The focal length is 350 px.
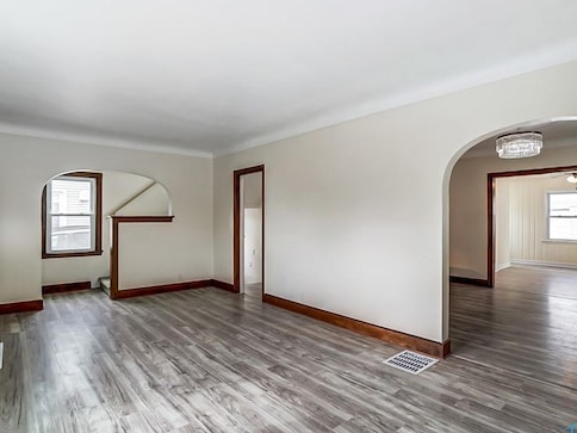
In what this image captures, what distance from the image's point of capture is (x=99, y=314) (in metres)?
5.05

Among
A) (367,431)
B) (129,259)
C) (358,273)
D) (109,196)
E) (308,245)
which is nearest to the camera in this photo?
(367,431)

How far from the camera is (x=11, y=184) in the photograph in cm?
514

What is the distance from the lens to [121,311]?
5.16 metres

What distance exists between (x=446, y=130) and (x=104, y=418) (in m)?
3.50

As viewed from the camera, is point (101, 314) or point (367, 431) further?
point (101, 314)

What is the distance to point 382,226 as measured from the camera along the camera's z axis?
3768mm

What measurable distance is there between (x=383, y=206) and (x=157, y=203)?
494 cm

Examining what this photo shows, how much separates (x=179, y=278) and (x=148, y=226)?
3.61 ft

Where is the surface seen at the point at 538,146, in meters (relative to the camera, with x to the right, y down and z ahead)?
(2.99, -0.84, 4.02)

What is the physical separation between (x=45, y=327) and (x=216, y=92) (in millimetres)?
3496

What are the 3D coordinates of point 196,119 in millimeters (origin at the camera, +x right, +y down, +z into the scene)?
(-1168, -1238, 4649)

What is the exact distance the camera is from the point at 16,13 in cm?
230

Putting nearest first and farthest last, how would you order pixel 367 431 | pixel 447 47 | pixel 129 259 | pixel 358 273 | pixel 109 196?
1. pixel 367 431
2. pixel 447 47
3. pixel 358 273
4. pixel 129 259
5. pixel 109 196

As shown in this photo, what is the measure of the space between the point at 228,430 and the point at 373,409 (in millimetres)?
974

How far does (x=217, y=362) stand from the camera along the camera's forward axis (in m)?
3.30

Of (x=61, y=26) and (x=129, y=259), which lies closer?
(x=61, y=26)

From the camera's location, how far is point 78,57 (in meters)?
2.88

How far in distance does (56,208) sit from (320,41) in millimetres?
6263

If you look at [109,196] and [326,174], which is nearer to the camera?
[326,174]

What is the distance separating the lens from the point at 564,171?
562cm

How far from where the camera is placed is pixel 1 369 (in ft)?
10.7

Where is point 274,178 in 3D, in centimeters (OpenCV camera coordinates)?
(-19, -58, 538)
